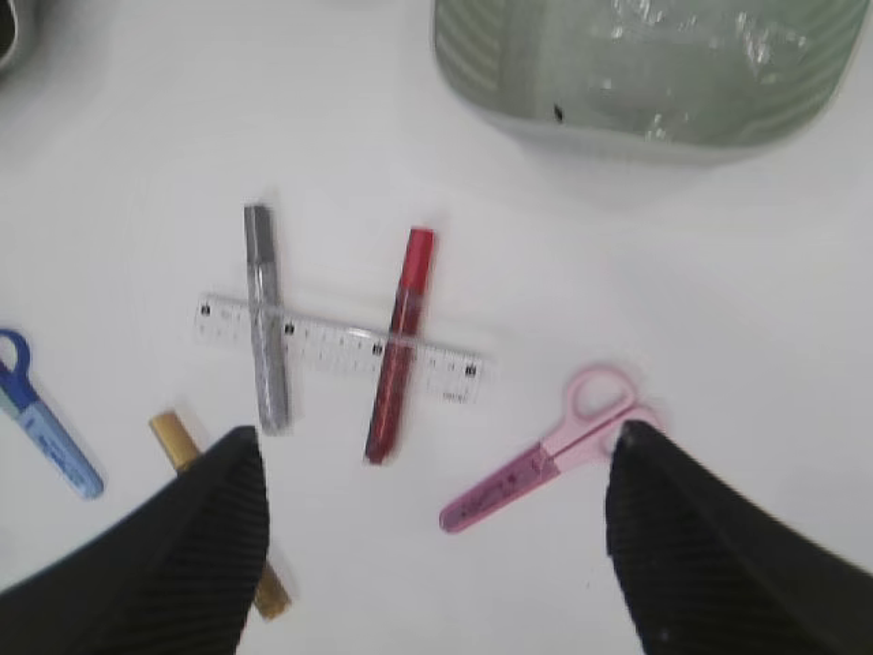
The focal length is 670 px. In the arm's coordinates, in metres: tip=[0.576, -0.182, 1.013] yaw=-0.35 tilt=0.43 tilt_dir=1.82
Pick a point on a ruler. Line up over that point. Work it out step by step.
Ruler: at (334, 347)
Spot straight below the gripper: (536, 320)
Gap right in the image ≈ -0.104 m
Gap up in the image ≈ -0.015 m
Image right, in the arm's axes = (cos(yaw), sin(yaw)) = (cos(-0.35), sin(-0.35)) = (0.939, -0.343)
Image up, in the arm's axes = (-sin(yaw), cos(yaw)) = (0.343, 0.939)
Move = gap right × image right + gap up × image up = -0.104 × (0.939, -0.343) + (-0.015) × (0.343, 0.939) = (-0.103, 0.022) m
New position = tip + move = (0.576, -0.182) + (-0.103, 0.022) = (0.473, -0.160) m
Length of the move = √((-0.103)² + 0.022²) = 0.105 m
Lined up to begin with (within 0.02 m)? 0.105 ≥ 0.02, so no
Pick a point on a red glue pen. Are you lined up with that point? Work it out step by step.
Red glue pen: at (419, 249)
Spot straight below the gripper: (536, 320)
Gap right in the image ≈ -0.059 m
Gap up in the image ≈ 0.037 m
Image right, in the arm's axes = (cos(yaw), sin(yaw)) = (cos(-0.35), sin(-0.35)) = (0.939, -0.343)
Image up, in the arm's axes = (-sin(yaw), cos(yaw)) = (0.343, 0.939)
Move = gap right × image right + gap up × image up = -0.059 × (0.939, -0.343) + 0.037 × (0.343, 0.939) = (-0.043, 0.055) m
New position = tip + move = (0.576, -0.182) + (-0.043, 0.055) = (0.533, -0.127) m
Length of the move = √((-0.043)² + 0.055²) = 0.070 m
Lined up (within 0.02 m)? 0.070 ≥ 0.02, so no
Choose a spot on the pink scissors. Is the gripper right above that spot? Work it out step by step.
Pink scissors: at (587, 435)
Spot straight below the gripper: (536, 320)
Gap right in the image ≈ 0.026 m
Gap up in the image ≈ -0.057 m
Image right, in the arm's axes = (cos(yaw), sin(yaw)) = (cos(-0.35), sin(-0.35)) = (0.939, -0.343)
Image up, in the arm's axes = (-sin(yaw), cos(yaw)) = (0.343, 0.939)
Move = gap right × image right + gap up × image up = 0.026 × (0.939, -0.343) + (-0.057) × (0.343, 0.939) = (0.005, -0.062) m
New position = tip + move = (0.576, -0.182) + (0.005, -0.062) = (0.581, -0.244) m
Length of the move = √(0.005² + (-0.062)²) = 0.062 m
Lined up (within 0.02 m)? 0.062 ≥ 0.02, so no
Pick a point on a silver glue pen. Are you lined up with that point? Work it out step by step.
Silver glue pen: at (270, 382)
Spot straight below the gripper: (536, 320)
Gap right in the image ≈ -0.140 m
Gap up in the image ≈ -0.035 m
Image right, in the arm's axes = (cos(yaw), sin(yaw)) = (cos(-0.35), sin(-0.35)) = (0.939, -0.343)
Image up, in the arm's axes = (-sin(yaw), cos(yaw)) = (0.343, 0.939)
Move = gap right × image right + gap up × image up = -0.140 × (0.939, -0.343) + (-0.035) × (0.343, 0.939) = (-0.143, 0.015) m
New position = tip + move = (0.576, -0.182) + (-0.143, 0.015) = (0.433, -0.167) m
Length of the move = √((-0.143)² + 0.015²) = 0.144 m
Lined up (within 0.02 m)? 0.144 ≥ 0.02, so no
